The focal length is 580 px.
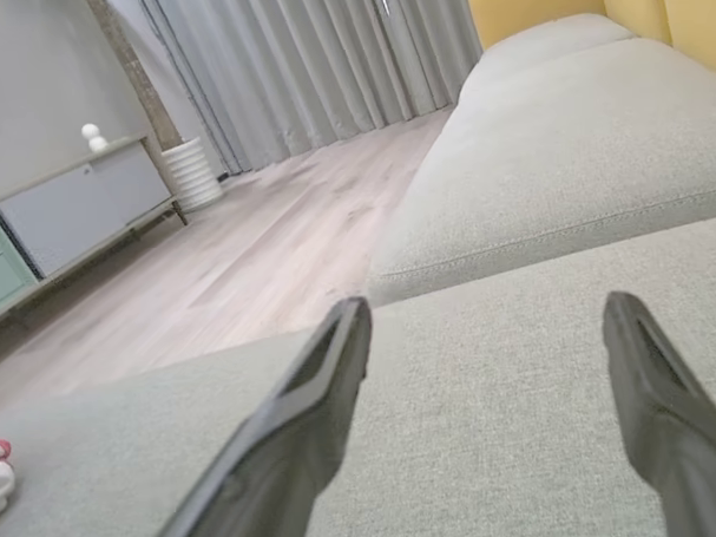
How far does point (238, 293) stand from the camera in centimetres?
193.9

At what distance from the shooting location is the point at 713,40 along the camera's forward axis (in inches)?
37.86

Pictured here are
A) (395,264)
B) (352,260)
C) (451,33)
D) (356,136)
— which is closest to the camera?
(395,264)

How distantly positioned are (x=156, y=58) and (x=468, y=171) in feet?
11.891

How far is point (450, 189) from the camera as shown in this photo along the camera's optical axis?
772 millimetres

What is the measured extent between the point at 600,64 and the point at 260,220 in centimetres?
185.2

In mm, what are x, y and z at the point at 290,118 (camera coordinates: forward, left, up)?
(3990, 427, 987)

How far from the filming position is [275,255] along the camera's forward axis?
2.146 meters

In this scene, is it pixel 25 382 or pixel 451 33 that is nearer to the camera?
pixel 25 382

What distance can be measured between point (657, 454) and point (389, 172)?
8.363 feet

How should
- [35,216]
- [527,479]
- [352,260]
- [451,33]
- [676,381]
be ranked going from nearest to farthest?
1. [676,381]
2. [527,479]
3. [352,260]
4. [35,216]
5. [451,33]

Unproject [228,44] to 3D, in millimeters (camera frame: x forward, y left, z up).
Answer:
(3891, 799, 1416)

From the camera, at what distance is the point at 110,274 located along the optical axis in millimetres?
2858

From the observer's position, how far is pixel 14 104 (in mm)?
2971

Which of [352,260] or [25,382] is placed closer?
[352,260]

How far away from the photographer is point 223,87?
401.8 centimetres

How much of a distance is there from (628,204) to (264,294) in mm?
1380

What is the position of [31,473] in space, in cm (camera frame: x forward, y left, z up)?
(47.0, 23.2, -14.9)

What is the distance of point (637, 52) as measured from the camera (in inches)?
44.80

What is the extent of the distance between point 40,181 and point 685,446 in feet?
9.172

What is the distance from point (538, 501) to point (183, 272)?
7.524 ft

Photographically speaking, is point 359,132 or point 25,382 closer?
point 25,382

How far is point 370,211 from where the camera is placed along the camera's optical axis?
2.179m
